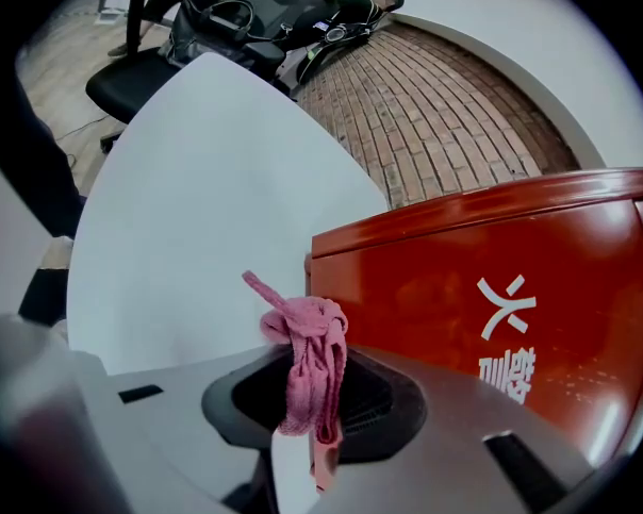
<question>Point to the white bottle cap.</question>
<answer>There isn't a white bottle cap in this view.</answer>
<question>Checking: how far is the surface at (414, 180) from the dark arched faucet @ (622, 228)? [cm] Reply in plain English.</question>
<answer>I don't see a dark arched faucet.</answer>
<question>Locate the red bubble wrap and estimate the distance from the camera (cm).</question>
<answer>I'd need a view that shows the red bubble wrap, and this one doesn't.</answer>
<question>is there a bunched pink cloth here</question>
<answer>Yes</answer>
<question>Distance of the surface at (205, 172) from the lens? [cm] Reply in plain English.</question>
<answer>From the lens, the surface at (205, 172) is about 11.0 cm away.</answer>
